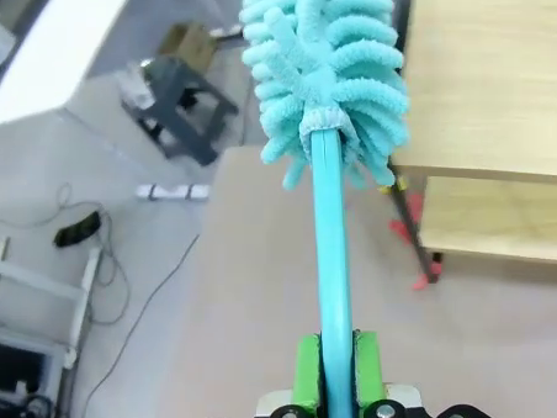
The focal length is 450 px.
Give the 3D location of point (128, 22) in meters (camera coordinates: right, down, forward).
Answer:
(-1.070, -1.320, 2.874)

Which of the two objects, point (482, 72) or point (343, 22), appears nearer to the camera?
point (343, 22)

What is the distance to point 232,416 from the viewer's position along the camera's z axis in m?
0.613

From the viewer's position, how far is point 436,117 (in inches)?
11.05

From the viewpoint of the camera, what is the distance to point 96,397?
179.9 centimetres

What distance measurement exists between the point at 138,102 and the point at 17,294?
1.426m

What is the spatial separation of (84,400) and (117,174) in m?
1.166

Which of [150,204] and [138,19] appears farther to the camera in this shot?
[138,19]

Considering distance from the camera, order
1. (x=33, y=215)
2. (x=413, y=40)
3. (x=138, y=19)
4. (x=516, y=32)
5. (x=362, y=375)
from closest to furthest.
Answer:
(x=362, y=375), (x=516, y=32), (x=413, y=40), (x=33, y=215), (x=138, y=19)

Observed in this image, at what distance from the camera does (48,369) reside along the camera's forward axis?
181.2 cm

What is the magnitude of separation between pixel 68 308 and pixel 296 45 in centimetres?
224.9

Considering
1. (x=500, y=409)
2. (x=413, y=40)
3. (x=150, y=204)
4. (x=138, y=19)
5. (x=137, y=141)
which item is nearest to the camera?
(x=413, y=40)

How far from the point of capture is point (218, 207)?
2.509ft

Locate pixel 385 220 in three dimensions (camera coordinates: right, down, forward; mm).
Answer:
(153, 15, 633)

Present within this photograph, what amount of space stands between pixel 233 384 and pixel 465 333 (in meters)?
0.343

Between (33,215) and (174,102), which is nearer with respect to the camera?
(174,102)

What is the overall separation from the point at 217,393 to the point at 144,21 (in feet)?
9.070

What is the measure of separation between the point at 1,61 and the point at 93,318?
11.971 feet

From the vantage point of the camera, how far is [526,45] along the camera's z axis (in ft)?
0.886

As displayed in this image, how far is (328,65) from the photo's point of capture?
13.9cm

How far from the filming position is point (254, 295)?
67.4 centimetres

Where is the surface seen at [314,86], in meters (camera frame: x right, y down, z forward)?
(0.011, -0.039, 0.139)

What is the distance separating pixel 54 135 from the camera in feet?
9.045
